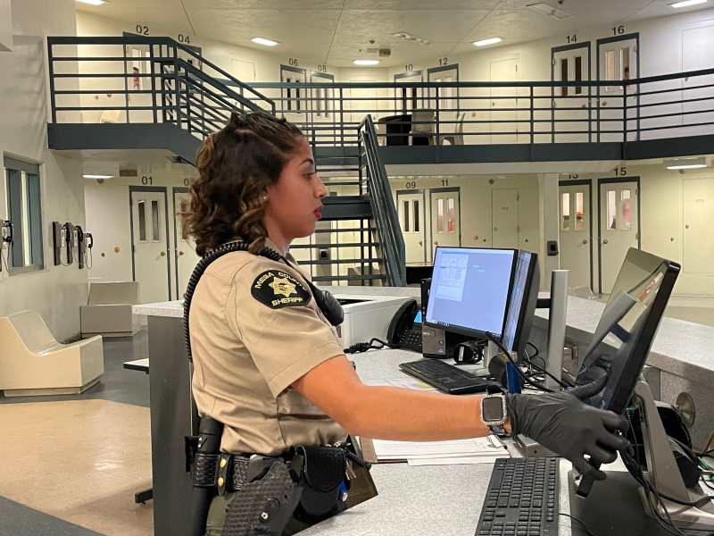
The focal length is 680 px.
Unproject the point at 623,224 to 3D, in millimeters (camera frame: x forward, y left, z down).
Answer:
(13352, -5254, -854)

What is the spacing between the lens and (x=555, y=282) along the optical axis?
2064mm

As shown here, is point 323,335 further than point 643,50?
No

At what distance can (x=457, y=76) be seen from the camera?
48.3ft

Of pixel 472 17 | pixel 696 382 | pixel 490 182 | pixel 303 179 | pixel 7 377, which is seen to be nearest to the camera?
pixel 303 179

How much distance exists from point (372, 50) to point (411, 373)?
12924mm

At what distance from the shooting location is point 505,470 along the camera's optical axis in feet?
4.91

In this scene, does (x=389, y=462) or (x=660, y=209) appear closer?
(x=389, y=462)

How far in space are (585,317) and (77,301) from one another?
27.3 feet

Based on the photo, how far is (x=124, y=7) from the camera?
11.1 metres

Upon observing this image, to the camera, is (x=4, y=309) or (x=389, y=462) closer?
(x=389, y=462)

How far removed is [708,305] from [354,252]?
25.3 feet

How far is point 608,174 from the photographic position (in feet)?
44.0

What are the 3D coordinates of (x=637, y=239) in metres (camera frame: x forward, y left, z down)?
(13.14, -5.45, -0.55)

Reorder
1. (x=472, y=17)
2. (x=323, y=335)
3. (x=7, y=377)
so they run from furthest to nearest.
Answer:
(x=472, y=17) > (x=7, y=377) > (x=323, y=335)

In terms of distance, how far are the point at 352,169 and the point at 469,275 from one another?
8055 millimetres

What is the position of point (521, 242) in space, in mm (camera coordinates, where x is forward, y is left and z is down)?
(14492, -3525, -545)

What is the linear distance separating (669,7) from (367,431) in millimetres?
12969

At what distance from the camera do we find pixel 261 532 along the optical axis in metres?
1.22

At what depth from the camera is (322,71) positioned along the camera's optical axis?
15.4 metres

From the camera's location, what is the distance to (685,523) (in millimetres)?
1206

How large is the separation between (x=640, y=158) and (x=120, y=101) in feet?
28.4

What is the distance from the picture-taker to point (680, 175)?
41.7 feet
